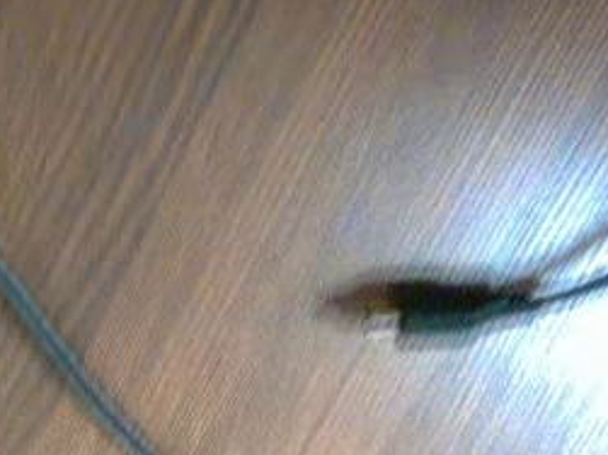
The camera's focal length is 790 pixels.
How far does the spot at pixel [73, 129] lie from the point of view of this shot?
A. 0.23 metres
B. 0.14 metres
A. 0.23 metres
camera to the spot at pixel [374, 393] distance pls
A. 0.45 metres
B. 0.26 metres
B. 0.26 metres
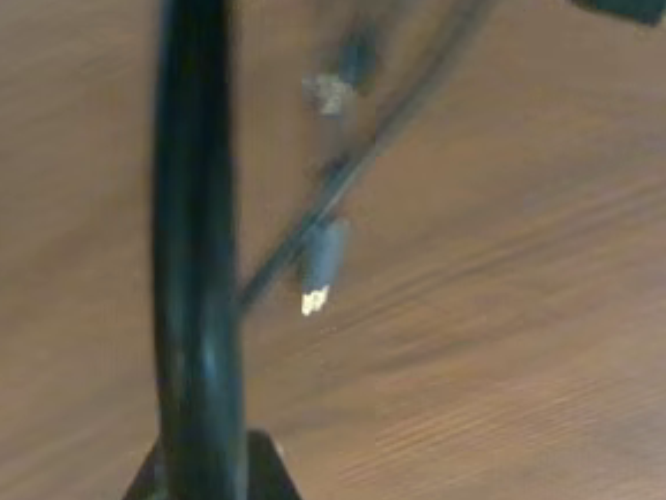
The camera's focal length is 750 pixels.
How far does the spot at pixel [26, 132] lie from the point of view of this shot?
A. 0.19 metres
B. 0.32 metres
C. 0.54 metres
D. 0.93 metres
B. 0.32 metres
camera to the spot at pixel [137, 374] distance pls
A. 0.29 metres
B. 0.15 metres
A. 0.29 metres
